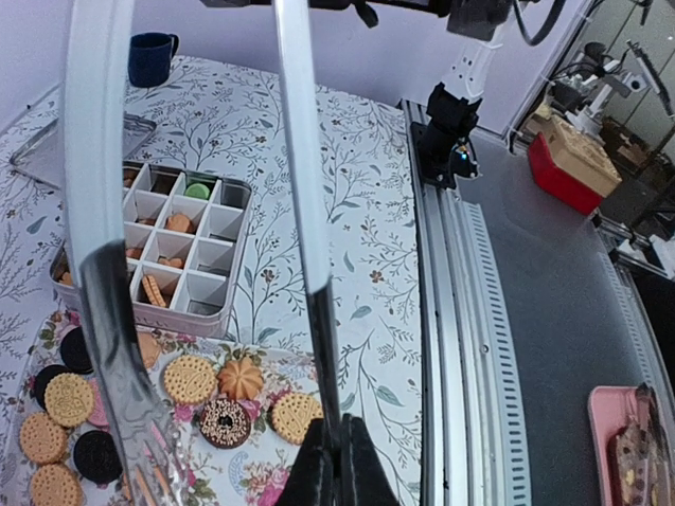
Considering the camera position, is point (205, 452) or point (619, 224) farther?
point (619, 224)

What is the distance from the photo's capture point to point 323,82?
75.7 centimetres

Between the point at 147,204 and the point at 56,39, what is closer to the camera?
the point at 147,204

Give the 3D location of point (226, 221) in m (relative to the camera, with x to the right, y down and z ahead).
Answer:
(-0.121, -0.034, 0.381)

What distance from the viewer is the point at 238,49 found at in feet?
2.306

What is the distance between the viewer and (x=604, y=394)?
40.7 centimetres

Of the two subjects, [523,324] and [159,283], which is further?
[523,324]

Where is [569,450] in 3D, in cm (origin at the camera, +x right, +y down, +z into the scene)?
(29.4, 25.1, 34.6)

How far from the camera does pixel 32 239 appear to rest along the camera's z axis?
32.5cm

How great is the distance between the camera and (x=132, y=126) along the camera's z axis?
1.600 ft

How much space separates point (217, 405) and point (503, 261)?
1.484 ft

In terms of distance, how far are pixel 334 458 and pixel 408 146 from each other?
2.134 ft

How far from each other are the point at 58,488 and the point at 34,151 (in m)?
0.467

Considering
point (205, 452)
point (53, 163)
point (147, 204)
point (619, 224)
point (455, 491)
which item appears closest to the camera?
point (205, 452)

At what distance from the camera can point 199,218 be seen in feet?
1.243

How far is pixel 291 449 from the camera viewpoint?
28.7 cm

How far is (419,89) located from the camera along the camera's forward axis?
0.779 m

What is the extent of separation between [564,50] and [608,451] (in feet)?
2.576

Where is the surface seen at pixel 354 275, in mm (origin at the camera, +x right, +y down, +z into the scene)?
(20, 27, 431)

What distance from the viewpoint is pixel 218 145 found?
20.21 inches

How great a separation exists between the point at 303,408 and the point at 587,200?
78.1 cm

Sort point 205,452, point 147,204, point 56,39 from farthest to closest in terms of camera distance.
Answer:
point 56,39, point 147,204, point 205,452

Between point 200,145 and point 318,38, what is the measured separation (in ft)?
1.261
